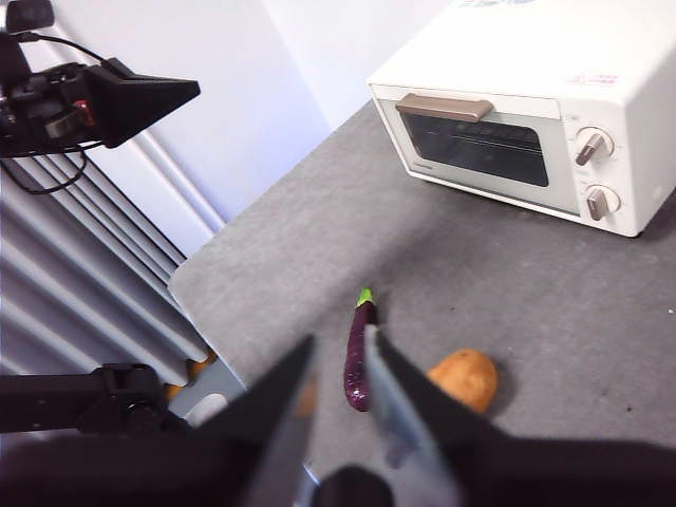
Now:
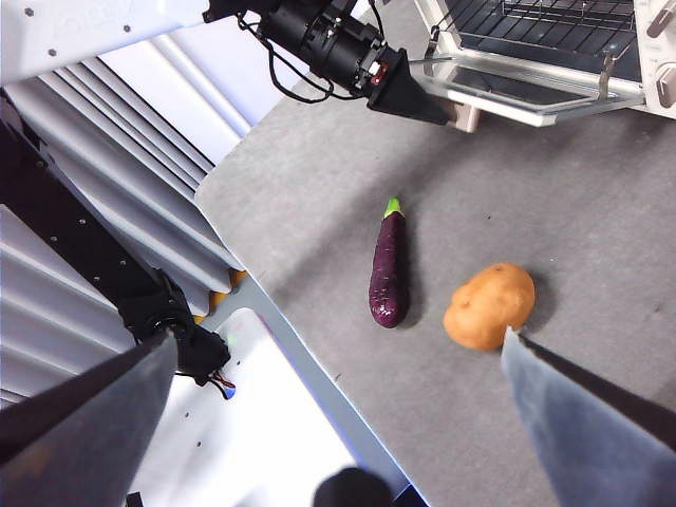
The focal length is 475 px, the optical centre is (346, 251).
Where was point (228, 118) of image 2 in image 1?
[200, 211]
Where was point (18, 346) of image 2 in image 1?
out of view
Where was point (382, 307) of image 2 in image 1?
[357, 391]
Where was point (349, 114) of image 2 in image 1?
[323, 213]
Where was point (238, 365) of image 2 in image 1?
hidden
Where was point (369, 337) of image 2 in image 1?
[342, 421]
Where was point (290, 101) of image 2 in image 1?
[268, 199]
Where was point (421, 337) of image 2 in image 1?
hidden
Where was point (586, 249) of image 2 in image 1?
[539, 339]
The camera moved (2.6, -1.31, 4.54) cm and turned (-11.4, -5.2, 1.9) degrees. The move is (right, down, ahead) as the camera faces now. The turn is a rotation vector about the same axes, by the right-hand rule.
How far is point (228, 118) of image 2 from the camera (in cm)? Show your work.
In image 1: (200, 211)
Lens distortion: small
Corrected for the turn = (200, 211) rotated by (11.4, 5.2, -1.9) degrees = (239, 119)
Shift in x = 239 − 228 = 11 px
Pixels from centre = 239 − 346 = -107 px
Depth = (focal length × move right − pixels from centre × move ahead) / shift = (475 × 2.6 − (-107) × 4.54) / 11 = (1235 − (-485.78)) / 11 = 1720.78 / 11 = 156.4 cm
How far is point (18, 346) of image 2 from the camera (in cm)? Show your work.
In image 1: out of view, so can't triangulate
Depth ≈ 147.4 cm
